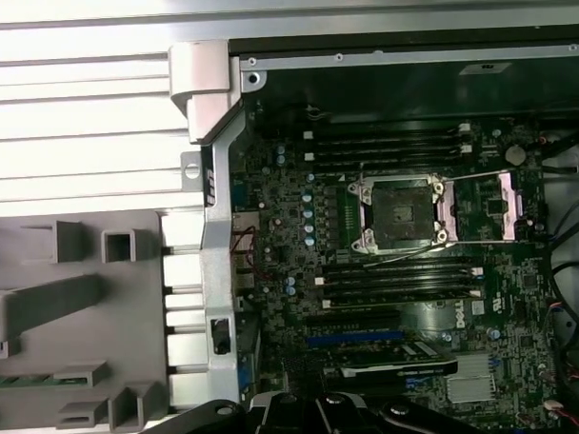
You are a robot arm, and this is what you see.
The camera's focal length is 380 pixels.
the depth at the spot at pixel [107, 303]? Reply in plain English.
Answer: The camera is 36.7 cm from the spot at pixel [107, 303].
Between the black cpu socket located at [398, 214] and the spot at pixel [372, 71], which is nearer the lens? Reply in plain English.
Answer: That would be the spot at pixel [372, 71].
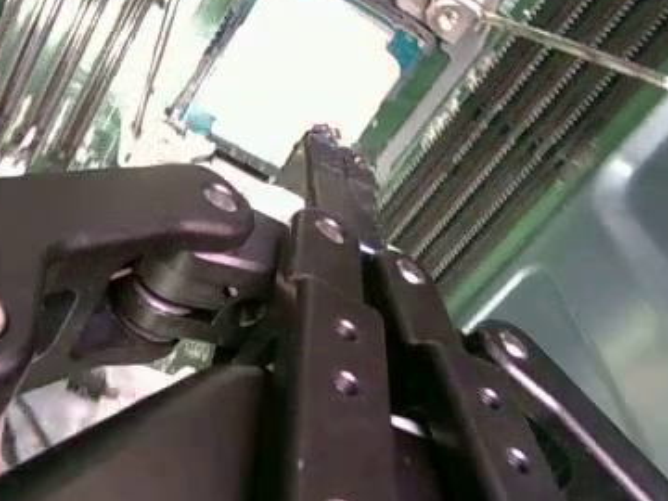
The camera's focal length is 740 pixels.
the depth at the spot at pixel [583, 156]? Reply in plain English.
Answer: The camera is 22.2 cm from the spot at pixel [583, 156].
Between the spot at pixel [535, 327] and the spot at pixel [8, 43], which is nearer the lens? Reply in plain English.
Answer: That would be the spot at pixel [8, 43].
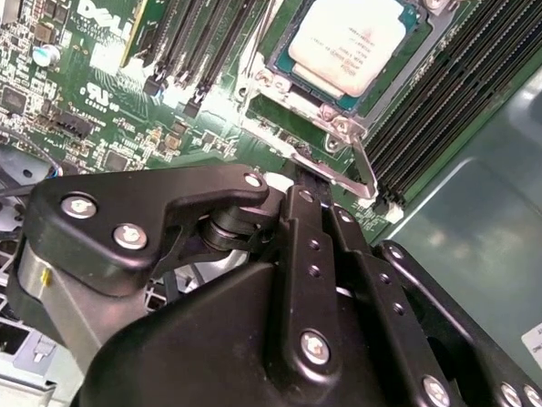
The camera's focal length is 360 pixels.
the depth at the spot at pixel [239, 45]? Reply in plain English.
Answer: The camera is 17.0 cm from the spot at pixel [239, 45].
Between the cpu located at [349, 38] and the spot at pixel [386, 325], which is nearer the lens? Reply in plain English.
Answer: That would be the spot at pixel [386, 325].
